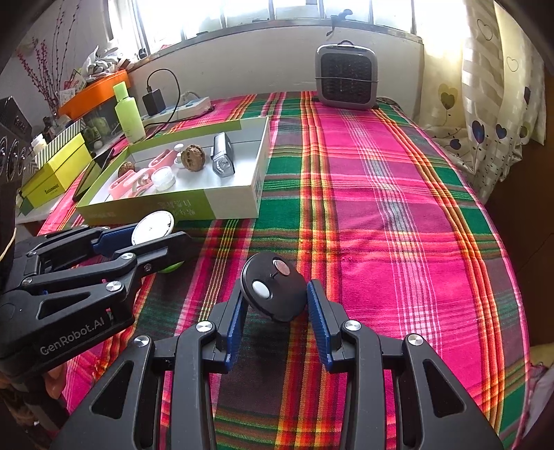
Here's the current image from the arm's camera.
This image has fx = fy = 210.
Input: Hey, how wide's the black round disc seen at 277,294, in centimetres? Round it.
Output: roughly 4 cm
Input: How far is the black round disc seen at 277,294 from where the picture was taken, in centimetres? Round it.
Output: roughly 11 cm
